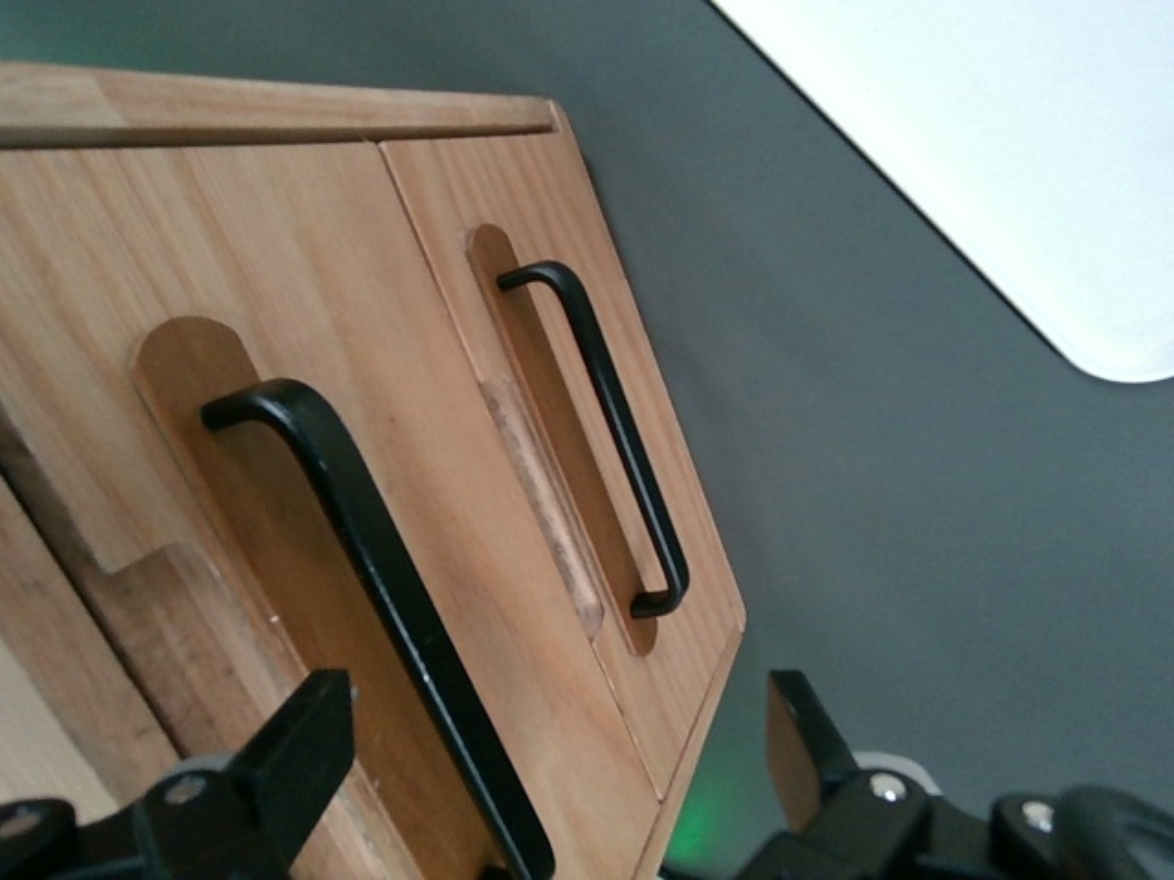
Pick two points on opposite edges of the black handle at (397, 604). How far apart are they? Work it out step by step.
True size ≈ 13.5 cm
Opposite edges: (249, 386), (529, 799)
Apparent size = √((529 - 249)² + (799 - 386)²) = 499 px
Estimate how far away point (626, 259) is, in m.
0.41
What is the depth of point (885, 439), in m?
0.39
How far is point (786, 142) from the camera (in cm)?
34.7
